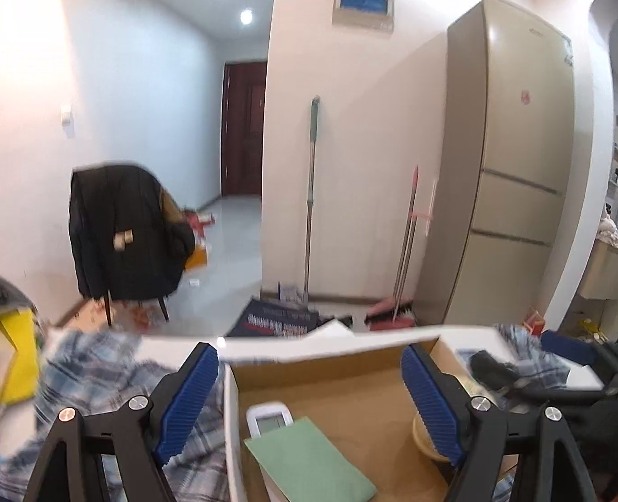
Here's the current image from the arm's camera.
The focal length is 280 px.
Operator: depth from camera for point (226, 263)
Give it in m. Answer in JSON.
Robot: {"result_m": 2.19}
Operator: Tell me how far into the scene point (207, 198) sits, measured from the camera. Give it in m. Answer in JSON.
Robot: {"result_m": 3.66}
Operator: Has point (173, 149) got more than 1 metre of space between it and the camera? Answer in JSON.
Robot: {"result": true}
Operator: how far away is point (511, 130) from the camera in this shot
Give it in m. Answer in JSON.
Robot: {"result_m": 0.80}
